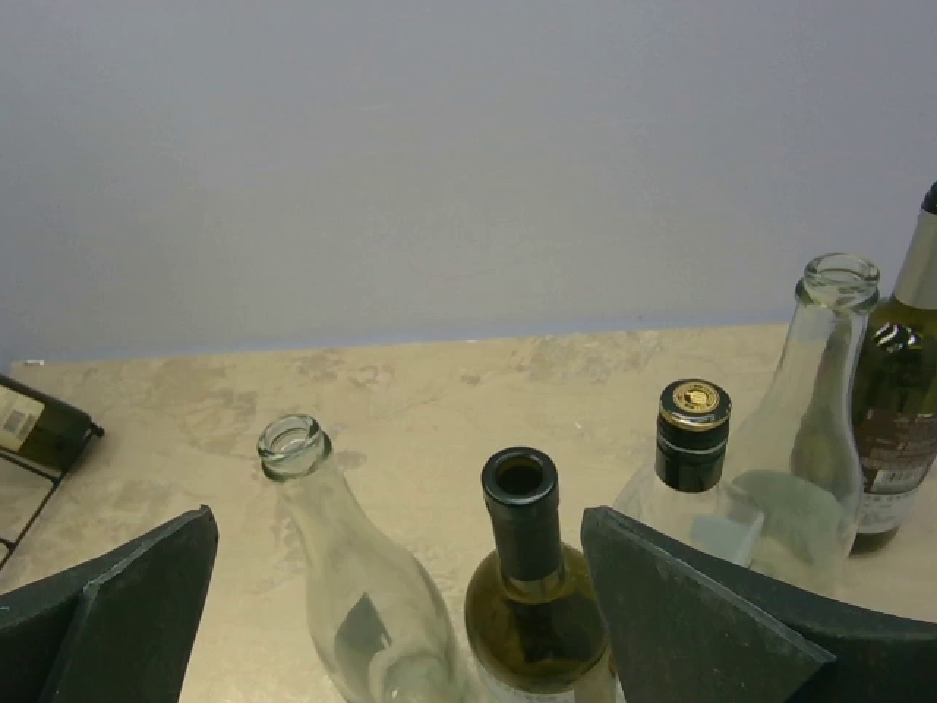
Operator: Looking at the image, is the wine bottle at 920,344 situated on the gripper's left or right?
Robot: Right.
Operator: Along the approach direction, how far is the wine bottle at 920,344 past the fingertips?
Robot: 18.7 centimetres.
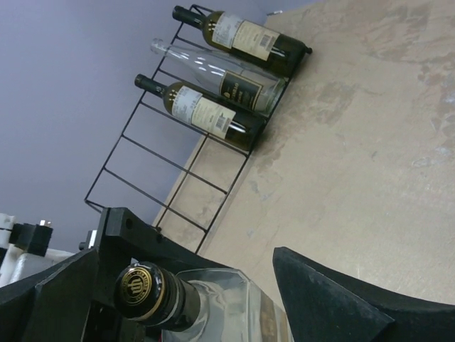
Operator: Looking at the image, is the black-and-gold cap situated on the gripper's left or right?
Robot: Left.
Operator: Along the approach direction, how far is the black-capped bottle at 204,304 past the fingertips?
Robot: 0.6 centimetres.
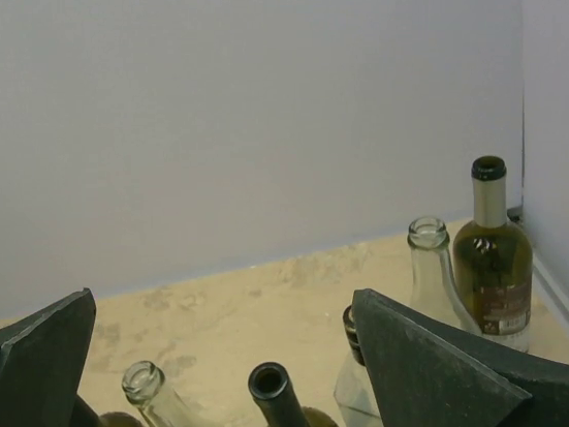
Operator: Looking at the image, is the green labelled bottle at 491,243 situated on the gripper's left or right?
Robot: Right.
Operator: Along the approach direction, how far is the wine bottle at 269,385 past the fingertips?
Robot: 5.4 centimetres.
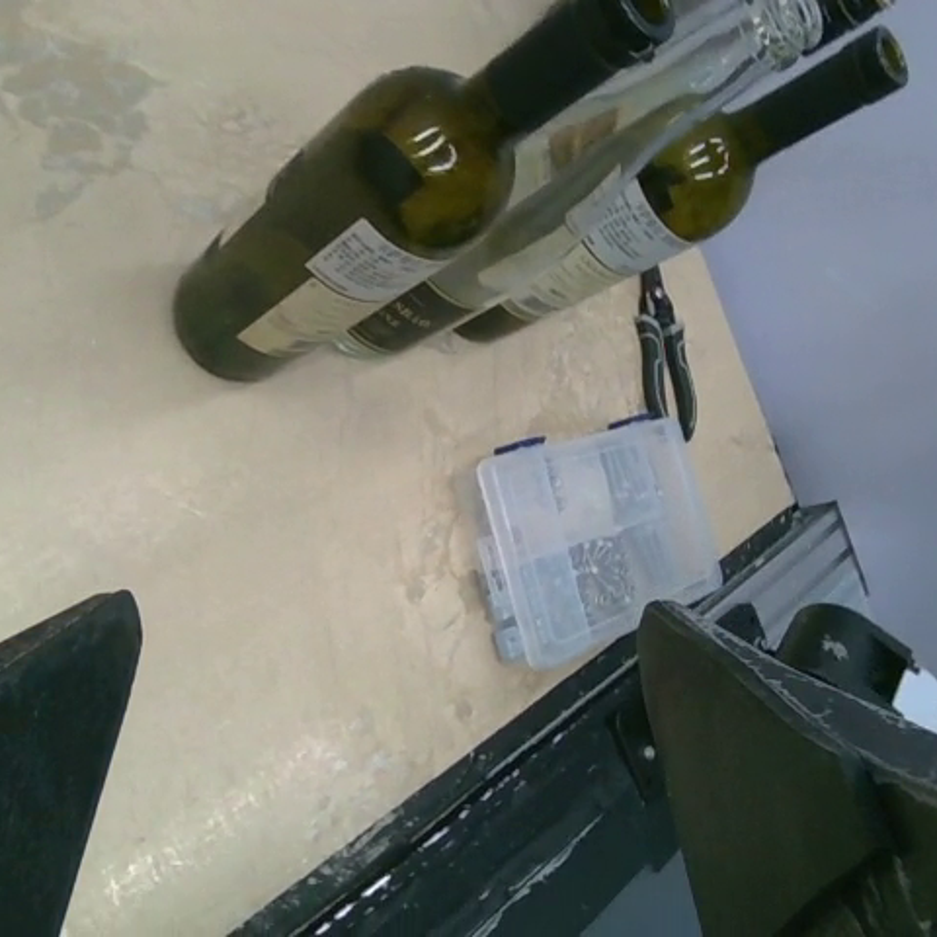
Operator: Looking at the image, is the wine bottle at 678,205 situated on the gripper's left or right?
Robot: Right.
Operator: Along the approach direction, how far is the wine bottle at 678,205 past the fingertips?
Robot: 31.0 centimetres.
